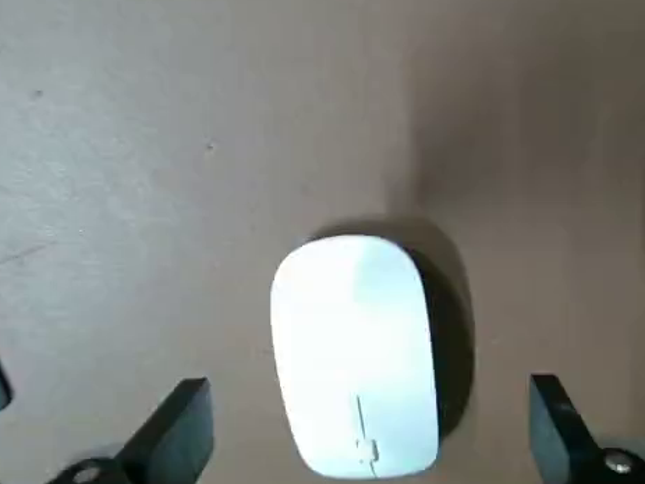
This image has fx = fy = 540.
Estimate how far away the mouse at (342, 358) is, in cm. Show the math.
Real span ≈ 6.0 cm
Edge pixels: (276, 365), (431, 350)
Span in pixels = √((431 - 276)² + (365 - 350)²) = 156 px
Distance = focal length · real span / span in pixels = 540 · 6.0 / 156 = 20.8 cm
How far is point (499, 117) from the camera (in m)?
0.189
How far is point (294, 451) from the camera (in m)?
0.241
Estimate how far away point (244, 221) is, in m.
0.203
